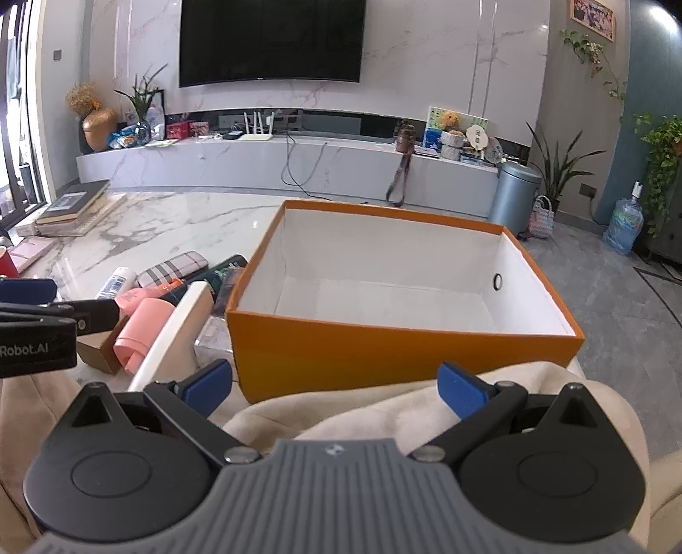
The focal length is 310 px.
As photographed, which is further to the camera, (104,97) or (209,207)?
(104,97)

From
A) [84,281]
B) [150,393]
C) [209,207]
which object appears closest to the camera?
[150,393]

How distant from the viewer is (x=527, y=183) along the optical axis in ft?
4.670

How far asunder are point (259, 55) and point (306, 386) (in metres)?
2.019

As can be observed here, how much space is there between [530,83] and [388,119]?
101.3cm

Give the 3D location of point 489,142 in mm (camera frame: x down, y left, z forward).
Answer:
(-922, -987, 1716)

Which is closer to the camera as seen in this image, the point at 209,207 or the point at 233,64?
the point at 209,207

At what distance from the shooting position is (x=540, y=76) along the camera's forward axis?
55.58 inches

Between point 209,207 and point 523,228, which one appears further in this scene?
point 523,228

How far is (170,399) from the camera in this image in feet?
0.248

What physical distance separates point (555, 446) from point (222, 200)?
29.15 inches

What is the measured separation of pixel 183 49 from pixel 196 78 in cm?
25.7

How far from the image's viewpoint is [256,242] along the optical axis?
530 mm

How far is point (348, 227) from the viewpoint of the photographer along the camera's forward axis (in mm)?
396

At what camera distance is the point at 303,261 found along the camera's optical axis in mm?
427

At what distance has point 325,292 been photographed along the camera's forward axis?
1.386ft

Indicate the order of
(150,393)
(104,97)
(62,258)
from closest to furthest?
(150,393) < (62,258) < (104,97)

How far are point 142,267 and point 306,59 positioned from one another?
171.4 cm

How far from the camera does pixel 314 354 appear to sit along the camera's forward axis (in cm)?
22.5

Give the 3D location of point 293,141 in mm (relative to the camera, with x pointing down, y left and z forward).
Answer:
(-850, 243, 1729)

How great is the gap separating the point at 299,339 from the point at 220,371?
0.342 feet

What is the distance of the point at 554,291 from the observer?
0.858ft

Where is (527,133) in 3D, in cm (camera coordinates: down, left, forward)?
(-101.9, -128.2, 166.2)
